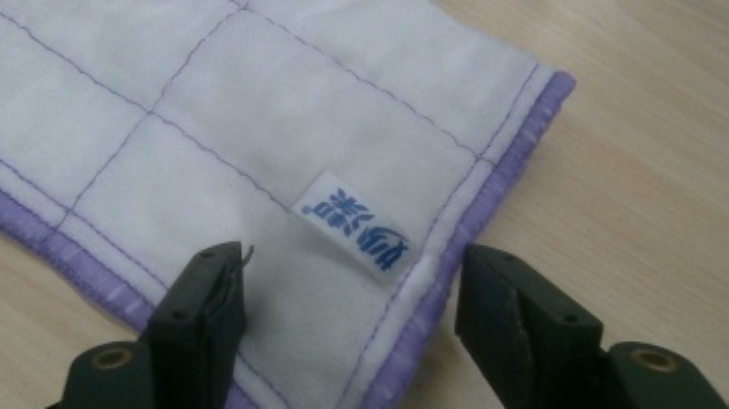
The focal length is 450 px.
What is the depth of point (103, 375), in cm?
6.1
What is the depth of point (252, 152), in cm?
13.0
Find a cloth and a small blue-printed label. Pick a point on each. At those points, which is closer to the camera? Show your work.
Cloth: pixel (138, 127), depth ≈ 12.5 cm
Small blue-printed label: pixel (342, 215), depth ≈ 9.8 cm
Comparison: 9.8 < 12.5
Closer to the camera: small blue-printed label
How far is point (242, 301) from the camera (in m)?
0.092
